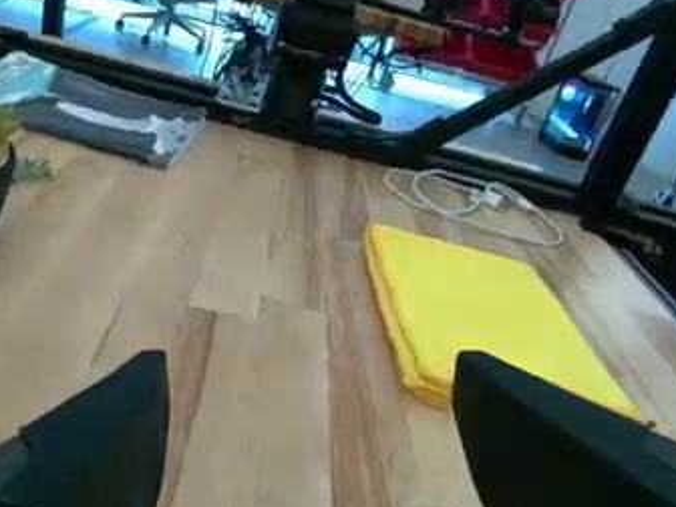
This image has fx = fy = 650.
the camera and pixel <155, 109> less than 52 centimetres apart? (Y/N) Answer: N.
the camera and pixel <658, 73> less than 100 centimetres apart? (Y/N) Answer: Y.
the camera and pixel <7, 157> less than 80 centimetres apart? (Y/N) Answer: Y.
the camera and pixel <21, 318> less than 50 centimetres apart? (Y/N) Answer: Y.
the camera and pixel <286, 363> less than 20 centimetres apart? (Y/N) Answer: N.
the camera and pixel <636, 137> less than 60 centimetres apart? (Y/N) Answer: N.
